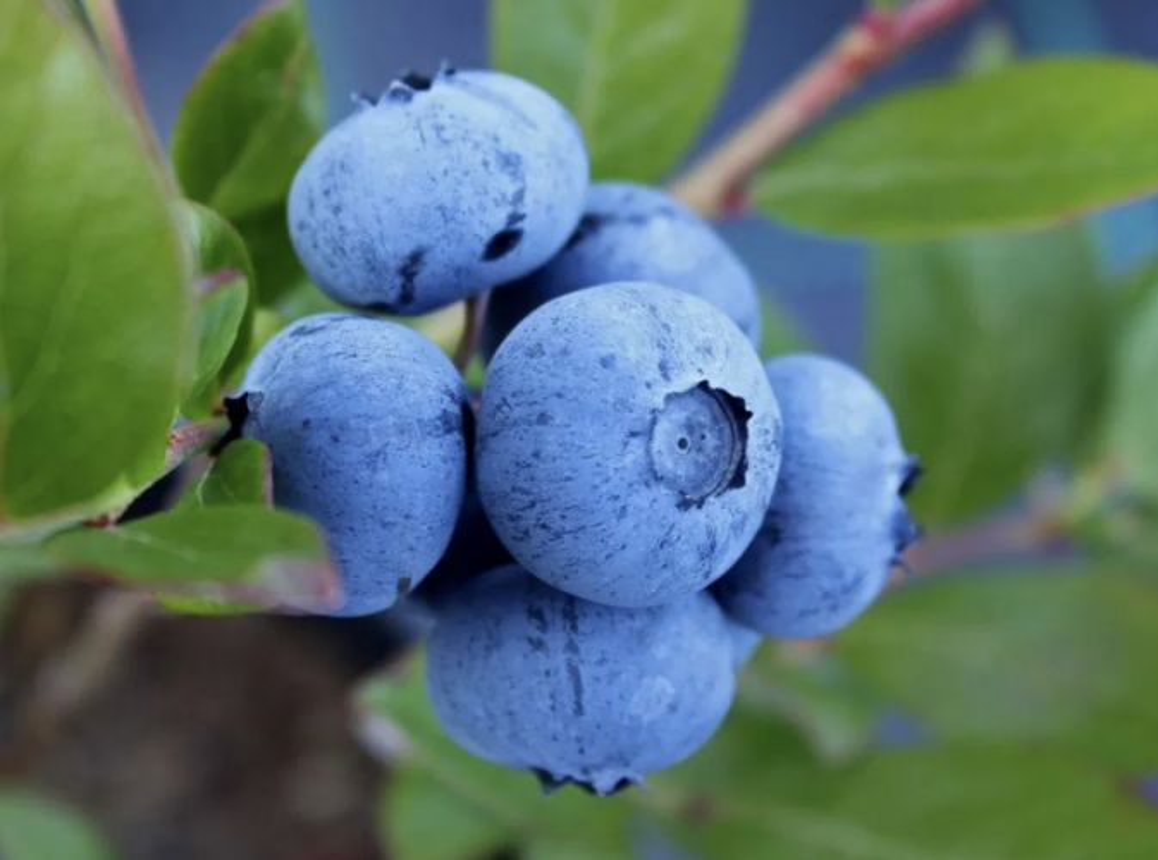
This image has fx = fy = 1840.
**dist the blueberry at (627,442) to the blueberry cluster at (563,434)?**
about 0.3 cm

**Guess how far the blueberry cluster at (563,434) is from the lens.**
about 8.5 cm

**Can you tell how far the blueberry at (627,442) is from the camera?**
about 8.5 cm

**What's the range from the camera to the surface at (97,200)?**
about 7.8 cm

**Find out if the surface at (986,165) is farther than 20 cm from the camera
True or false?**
false

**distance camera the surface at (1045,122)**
about 12.6 cm

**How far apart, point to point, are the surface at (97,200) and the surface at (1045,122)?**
about 7.2 cm

